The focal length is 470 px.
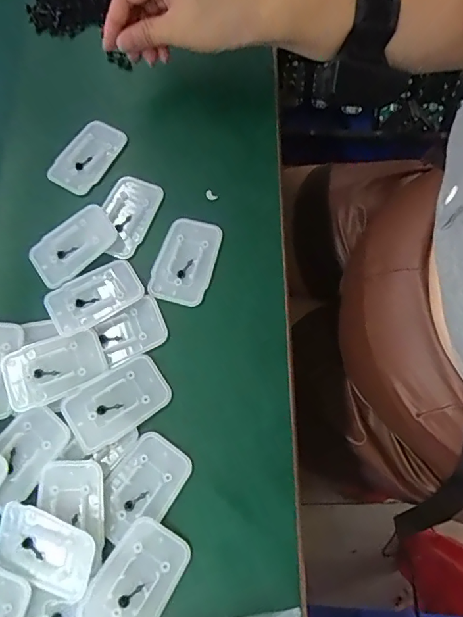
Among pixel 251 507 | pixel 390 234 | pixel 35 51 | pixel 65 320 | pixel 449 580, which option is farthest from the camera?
pixel 449 580

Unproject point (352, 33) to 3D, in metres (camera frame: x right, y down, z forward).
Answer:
(0.093, -0.210, 0.356)

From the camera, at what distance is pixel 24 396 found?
1.072 feet

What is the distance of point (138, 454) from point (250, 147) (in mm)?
271

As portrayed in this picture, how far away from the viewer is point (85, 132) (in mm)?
404

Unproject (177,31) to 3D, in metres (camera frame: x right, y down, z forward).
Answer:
(-0.041, -0.210, 0.354)

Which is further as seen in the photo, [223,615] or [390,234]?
[390,234]

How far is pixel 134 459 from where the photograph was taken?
314 mm

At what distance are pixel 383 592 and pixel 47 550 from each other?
2.712ft

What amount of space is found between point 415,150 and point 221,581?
514 mm

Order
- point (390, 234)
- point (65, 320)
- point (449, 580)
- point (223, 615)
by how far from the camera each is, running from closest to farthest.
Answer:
point (223, 615), point (65, 320), point (390, 234), point (449, 580)

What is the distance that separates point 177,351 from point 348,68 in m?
0.252

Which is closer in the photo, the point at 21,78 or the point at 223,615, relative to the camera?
the point at 223,615

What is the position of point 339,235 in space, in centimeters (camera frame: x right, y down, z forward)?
(11.4, -7.8, 49.3)

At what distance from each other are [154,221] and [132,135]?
0.088 m

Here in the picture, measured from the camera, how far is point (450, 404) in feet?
1.104

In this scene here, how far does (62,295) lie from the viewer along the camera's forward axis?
356 mm

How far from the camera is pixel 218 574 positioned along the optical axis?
11.47 inches

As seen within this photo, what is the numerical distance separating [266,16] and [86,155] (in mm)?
181

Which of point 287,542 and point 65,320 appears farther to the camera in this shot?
point 65,320

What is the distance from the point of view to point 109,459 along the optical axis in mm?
314

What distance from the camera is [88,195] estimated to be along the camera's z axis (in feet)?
1.266

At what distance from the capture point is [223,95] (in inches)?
16.46
